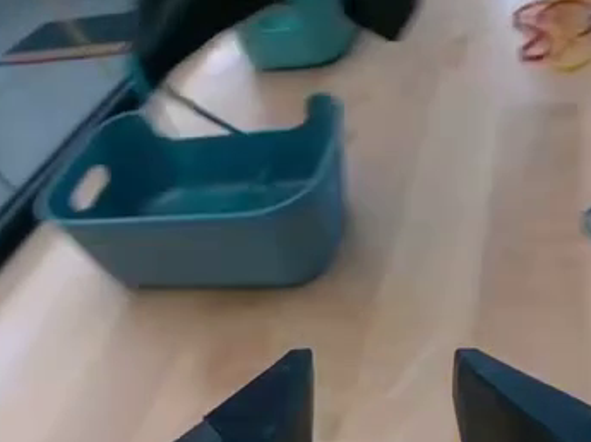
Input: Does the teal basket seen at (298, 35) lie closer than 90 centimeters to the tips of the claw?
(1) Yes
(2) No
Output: (1)
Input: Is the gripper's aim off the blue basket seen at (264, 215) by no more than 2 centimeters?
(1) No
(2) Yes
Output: (1)
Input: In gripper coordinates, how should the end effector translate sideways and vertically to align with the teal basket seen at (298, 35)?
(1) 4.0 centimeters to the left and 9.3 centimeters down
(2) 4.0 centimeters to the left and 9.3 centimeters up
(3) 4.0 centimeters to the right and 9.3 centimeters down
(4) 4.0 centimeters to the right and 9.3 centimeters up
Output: (2)
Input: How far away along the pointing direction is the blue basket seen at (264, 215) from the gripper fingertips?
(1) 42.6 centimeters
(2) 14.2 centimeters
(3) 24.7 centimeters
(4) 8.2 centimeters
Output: (2)
